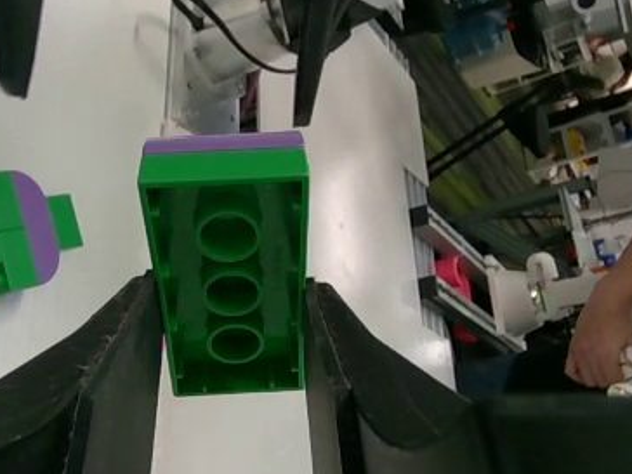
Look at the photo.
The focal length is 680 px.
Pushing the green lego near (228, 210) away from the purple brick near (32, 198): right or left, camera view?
right
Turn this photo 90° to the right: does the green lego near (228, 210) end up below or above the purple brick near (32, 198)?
below
